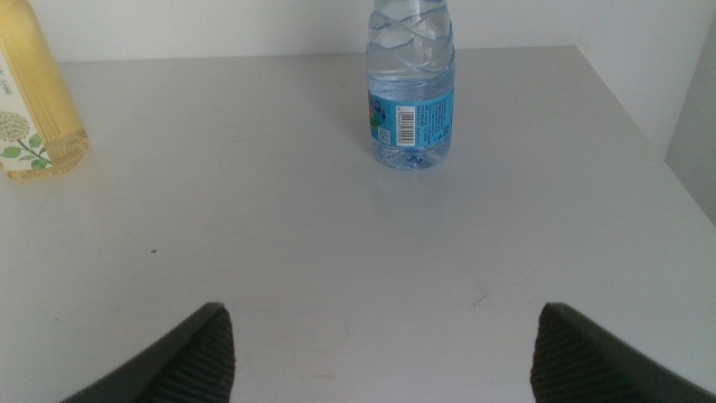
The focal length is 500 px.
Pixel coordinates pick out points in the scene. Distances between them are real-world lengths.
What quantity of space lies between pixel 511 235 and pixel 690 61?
0.444m

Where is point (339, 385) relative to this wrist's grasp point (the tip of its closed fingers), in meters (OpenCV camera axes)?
(-0.013, 0.058, 0.134)

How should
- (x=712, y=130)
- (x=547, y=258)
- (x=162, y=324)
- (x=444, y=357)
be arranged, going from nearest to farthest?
(x=444, y=357) → (x=162, y=324) → (x=547, y=258) → (x=712, y=130)

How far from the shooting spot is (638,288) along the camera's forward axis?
0.294 metres

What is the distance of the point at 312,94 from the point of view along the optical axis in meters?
0.536

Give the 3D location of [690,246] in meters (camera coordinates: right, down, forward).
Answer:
(0.214, 0.027, 0.319)

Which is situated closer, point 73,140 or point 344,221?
point 344,221

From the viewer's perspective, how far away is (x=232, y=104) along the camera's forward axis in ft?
1.730

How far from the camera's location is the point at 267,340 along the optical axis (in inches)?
10.92

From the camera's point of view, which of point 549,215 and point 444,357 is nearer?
point 444,357

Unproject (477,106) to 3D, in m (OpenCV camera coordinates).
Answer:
(0.124, -0.095, 0.494)

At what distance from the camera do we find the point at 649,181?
0.377 metres

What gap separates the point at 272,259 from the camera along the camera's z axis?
1.088 ft

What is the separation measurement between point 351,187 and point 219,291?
0.134 metres

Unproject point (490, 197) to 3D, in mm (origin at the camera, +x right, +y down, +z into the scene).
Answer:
(103, -5, 373)

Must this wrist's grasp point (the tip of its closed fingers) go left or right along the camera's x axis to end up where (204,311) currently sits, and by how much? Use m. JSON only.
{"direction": "left", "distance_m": 0.039}

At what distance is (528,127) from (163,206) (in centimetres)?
31.8

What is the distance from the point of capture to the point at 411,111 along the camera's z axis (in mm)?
372

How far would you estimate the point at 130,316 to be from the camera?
298 millimetres

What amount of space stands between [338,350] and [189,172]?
8.86 inches

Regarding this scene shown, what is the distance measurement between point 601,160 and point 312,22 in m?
0.356

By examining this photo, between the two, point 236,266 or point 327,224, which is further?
point 327,224

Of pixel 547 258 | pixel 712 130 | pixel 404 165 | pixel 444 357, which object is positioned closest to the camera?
pixel 444 357

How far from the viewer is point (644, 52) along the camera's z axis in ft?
1.966

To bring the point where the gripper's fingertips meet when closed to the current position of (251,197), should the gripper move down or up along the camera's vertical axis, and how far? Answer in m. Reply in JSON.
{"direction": "up", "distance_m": 0.037}

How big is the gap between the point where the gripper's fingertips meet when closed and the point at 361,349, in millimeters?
158

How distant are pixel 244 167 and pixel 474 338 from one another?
24.3 cm
